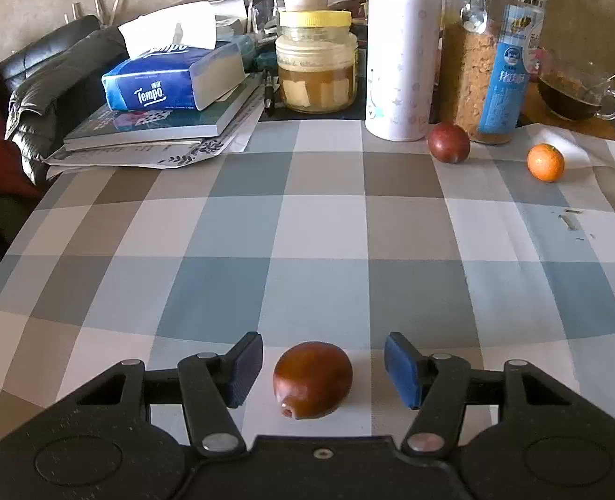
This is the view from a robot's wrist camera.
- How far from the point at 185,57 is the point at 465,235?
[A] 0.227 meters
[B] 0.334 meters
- [B] 0.334 meters
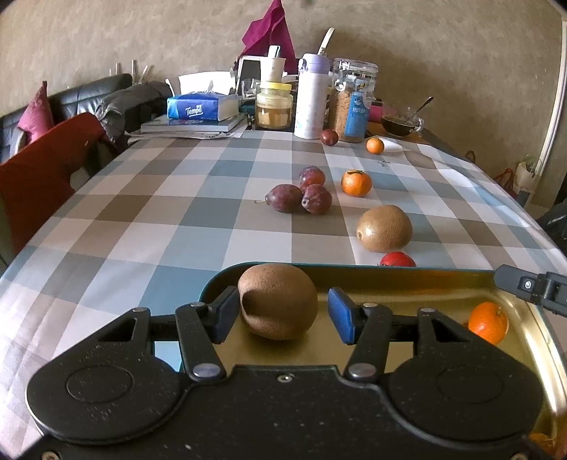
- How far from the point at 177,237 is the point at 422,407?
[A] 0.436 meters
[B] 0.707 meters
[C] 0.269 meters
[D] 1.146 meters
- [C] 0.269 meters
